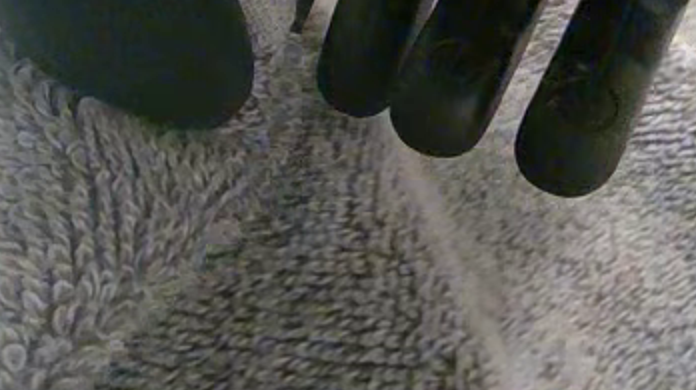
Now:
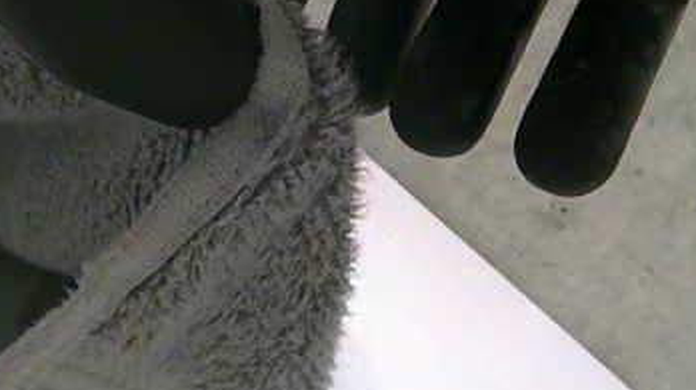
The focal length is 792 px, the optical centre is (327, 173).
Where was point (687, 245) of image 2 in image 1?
out of view
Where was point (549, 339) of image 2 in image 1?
out of view
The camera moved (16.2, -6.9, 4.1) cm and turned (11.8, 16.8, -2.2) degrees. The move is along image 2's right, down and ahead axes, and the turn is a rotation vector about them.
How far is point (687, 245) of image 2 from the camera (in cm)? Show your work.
In image 1: out of view, so can't triangulate
Depth by eye ≈ 61.1 cm
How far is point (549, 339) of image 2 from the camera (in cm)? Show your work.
In image 1: out of view, so can't triangulate
Depth by eye ≈ 61.8 cm
